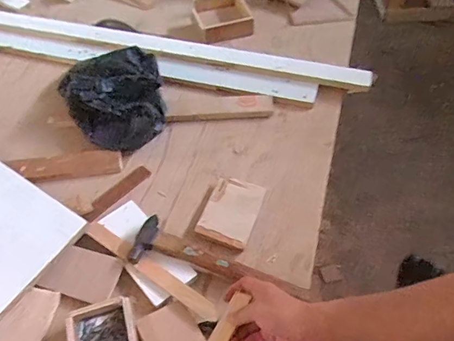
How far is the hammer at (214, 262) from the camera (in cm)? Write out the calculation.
Edges: (147, 218), (302, 297)
True span across the view ≈ 29.1 cm
Span in pixels = √((302 - 147)² + (297 - 218)²) = 174 px
Focal length ≈ 420 px
Depth = focal length × true span / span in pixels = 420 × 29.1 / 174 = 70.2 cm
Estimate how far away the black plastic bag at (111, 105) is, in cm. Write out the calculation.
Edges: (58, 85), (162, 85)
True span across the view ≈ 22.7 cm
Span in pixels = 162 - 58 = 104 px
Depth = focal length × true span / span in pixels = 420 × 22.7 / 104 = 91.7 cm
